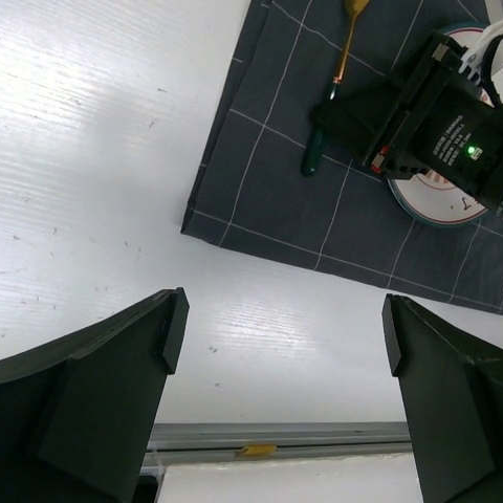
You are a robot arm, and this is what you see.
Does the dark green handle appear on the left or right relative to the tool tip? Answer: right
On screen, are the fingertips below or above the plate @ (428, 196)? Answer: below
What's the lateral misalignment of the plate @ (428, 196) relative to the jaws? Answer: right by 14.1 centimetres
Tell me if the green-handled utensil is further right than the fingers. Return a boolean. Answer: true
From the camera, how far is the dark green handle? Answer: 37.0 centimetres
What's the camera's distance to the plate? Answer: 43.8 centimetres
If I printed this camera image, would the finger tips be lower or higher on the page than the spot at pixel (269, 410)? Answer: higher
